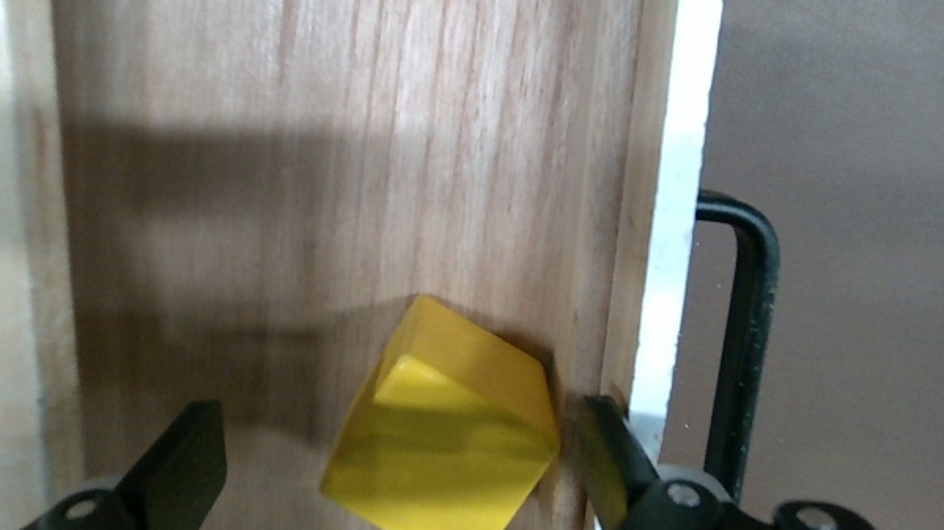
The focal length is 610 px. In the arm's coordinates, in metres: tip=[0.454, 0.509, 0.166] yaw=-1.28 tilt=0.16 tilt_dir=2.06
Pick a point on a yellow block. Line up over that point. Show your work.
Yellow block: pixel (449, 439)
Spot straight below the gripper: (404, 408)
Gap right in the picture ≈ 0.014 m
Gap up in the picture ≈ -0.002 m
Picture right, in the arm's axes = (cos(yaw), sin(yaw)) = (cos(-1.28), sin(-1.28)) = (0.287, -0.958)
Picture up, in the arm's axes = (-sin(yaw), cos(yaw)) = (0.958, 0.287)
Move = gap right × picture right + gap up × picture up = 0.014 × (0.287, -0.958) + (-0.002) × (0.958, 0.287) = (0.002, -0.014) m
New position = tip + move = (0.454, 0.509) + (0.002, -0.014) = (0.456, 0.495) m
Distance to move = √(0.002² + (-0.014)²) = 0.014 m
Lined up before the move (within 0.02 m)? 0.014 < 0.02, so yes
